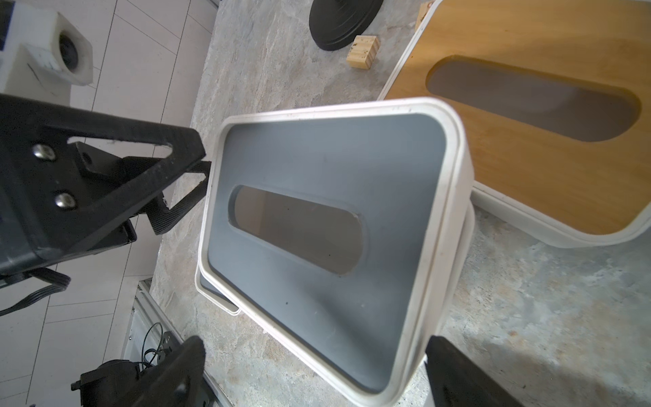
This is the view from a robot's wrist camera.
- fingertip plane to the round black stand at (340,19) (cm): 33
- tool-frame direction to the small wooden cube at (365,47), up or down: up
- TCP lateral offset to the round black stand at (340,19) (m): 0.03 right
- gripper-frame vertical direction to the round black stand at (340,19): up
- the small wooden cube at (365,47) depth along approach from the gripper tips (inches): 11
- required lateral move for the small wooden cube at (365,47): right
